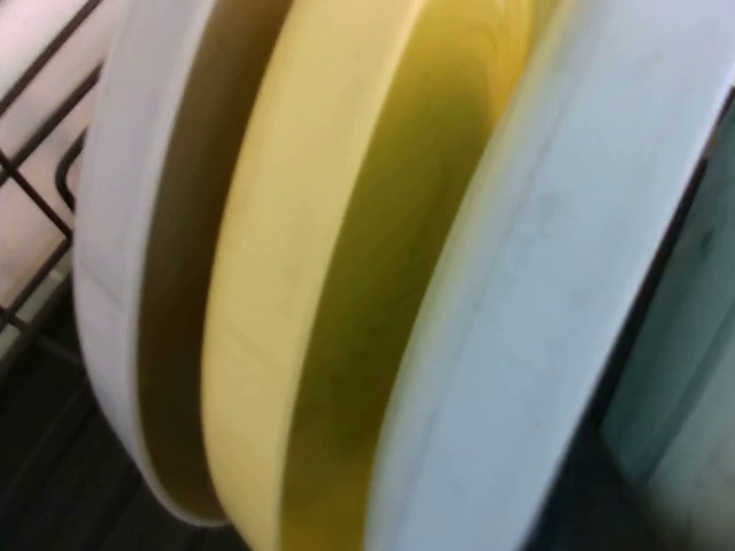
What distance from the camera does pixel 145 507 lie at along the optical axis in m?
0.26

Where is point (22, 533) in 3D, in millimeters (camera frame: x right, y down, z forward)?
(-130, 94, 264)

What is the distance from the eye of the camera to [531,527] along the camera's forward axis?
2.89 inches

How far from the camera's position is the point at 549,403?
2.68 inches

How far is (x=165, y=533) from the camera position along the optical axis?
0.831 ft

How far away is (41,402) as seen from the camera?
0.28 metres

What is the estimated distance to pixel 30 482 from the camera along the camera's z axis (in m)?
0.27

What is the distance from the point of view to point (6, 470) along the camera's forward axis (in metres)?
0.27

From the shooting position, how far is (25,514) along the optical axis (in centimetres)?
26.7

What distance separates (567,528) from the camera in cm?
7.7
